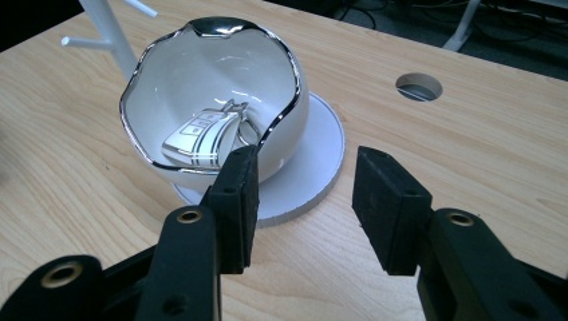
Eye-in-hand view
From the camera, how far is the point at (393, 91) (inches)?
12.6 inches

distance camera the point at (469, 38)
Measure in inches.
56.5 inches

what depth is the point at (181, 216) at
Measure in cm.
7.1 centimeters

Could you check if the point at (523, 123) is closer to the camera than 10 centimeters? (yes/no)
No

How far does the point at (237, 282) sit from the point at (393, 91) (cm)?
25.1 centimeters

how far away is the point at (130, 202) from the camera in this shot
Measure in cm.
26.0 centimeters

